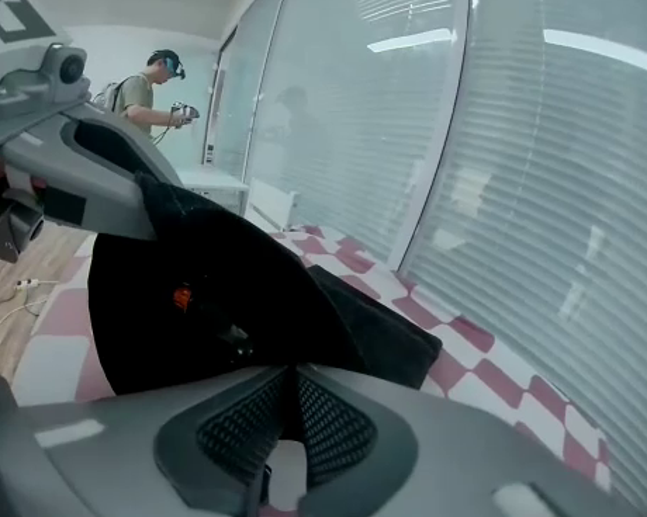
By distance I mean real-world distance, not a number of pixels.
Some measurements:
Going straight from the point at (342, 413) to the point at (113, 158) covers 7.0 in.
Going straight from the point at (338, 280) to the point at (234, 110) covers 67.7 in.
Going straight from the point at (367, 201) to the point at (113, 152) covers 20.8 in.
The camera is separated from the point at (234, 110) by 53.9 in.
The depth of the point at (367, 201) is 21.5 in.
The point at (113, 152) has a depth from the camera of 3.3 in.
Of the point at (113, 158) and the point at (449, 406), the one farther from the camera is the point at (113, 158).
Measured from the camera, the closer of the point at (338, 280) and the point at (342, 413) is the point at (342, 413).
